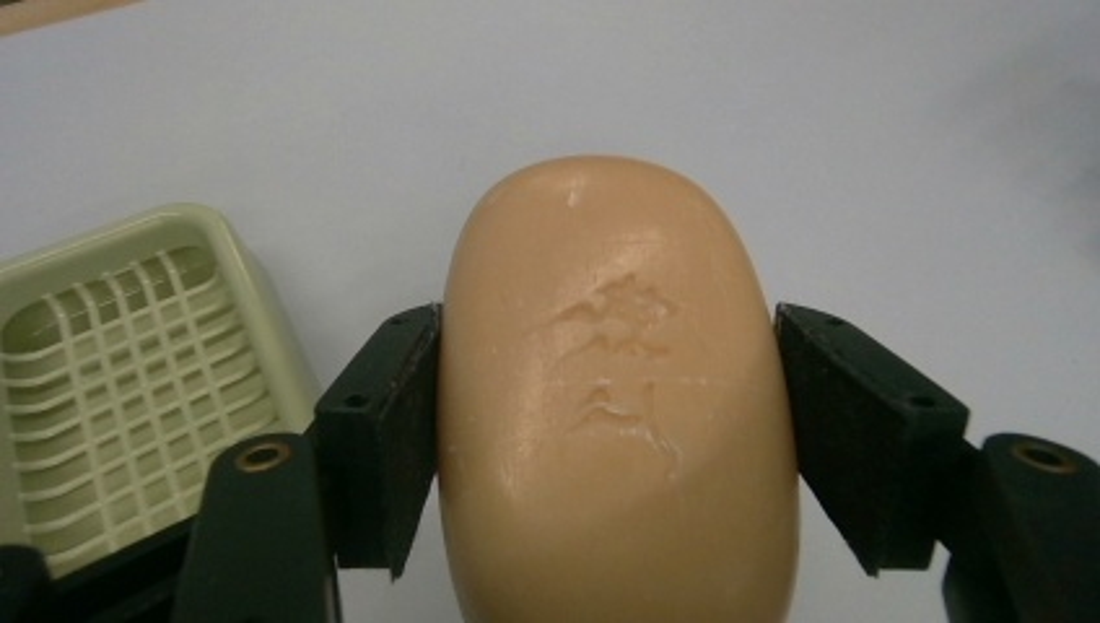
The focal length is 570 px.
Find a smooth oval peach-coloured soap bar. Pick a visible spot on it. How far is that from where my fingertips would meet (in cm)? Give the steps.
Where the fingertips would meet: at (598, 349), depth ~ 11.4 cm
Smooth oval peach-coloured soap bar: at (621, 502), depth ~ 7.3 cm
Forward = object depth - fingertip depth = 7.3 - 11.4 = -4.1 cm
Right of the fingertips ~ 0.0 cm
Down from the fingertips ~ 1.7 cm
Straight-line distance = sqrt(forward**2 + right**2 + down**2) = sqrt((-4.1)**2 + 0.0**2 + 1.7**2) = 4.4 cm
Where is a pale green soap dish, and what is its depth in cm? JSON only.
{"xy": [154, 372], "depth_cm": 17.6}
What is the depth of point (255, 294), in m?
0.174
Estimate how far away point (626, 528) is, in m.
0.072
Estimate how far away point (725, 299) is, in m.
0.088
